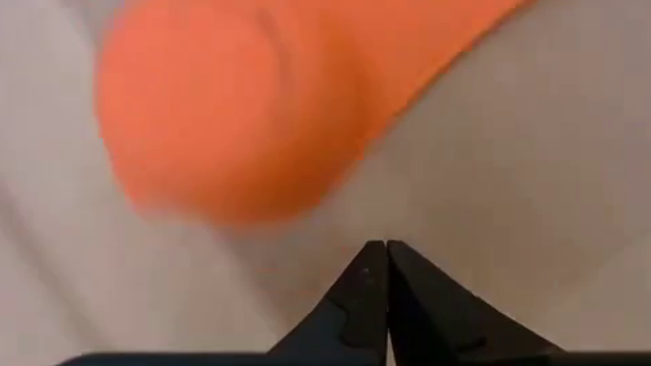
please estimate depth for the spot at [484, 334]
2.4in
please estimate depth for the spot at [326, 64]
4.4in
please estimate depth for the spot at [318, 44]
4.5in
